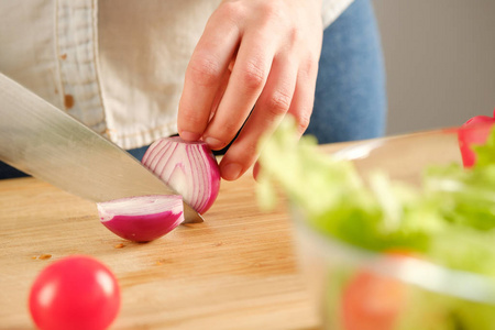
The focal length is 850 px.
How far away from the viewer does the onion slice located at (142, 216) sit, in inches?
19.7 in
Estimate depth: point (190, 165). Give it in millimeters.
535 mm
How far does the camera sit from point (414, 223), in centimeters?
32.5 cm
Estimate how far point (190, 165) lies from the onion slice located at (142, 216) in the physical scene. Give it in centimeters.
5.3 cm
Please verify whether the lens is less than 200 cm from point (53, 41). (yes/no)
Yes
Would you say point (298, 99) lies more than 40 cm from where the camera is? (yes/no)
Yes
